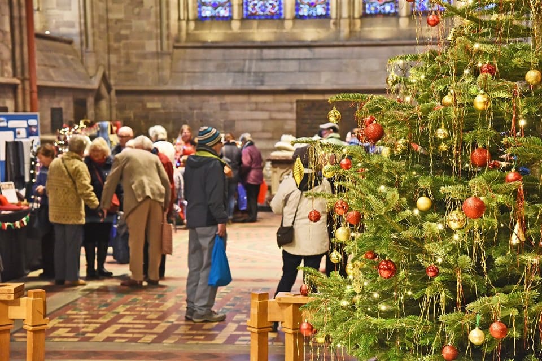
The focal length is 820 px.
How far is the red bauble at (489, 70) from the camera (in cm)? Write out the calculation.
Endpoints: (480, 69), (496, 69)
Real size ≈ 6.1 cm
Apparent size = 496 − 480 = 16 px
Distance = focal length × real size ÷ apparent size = 820 × 6.1 ÷ 16 = 312.6 cm
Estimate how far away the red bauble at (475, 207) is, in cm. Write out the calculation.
Endpoints: (461, 207), (485, 207)
Real size ≈ 8.2 cm
Apparent size = 485 − 461 = 24 px
Distance = focal length × real size ÷ apparent size = 820 × 8.2 ÷ 24 = 280.2 cm
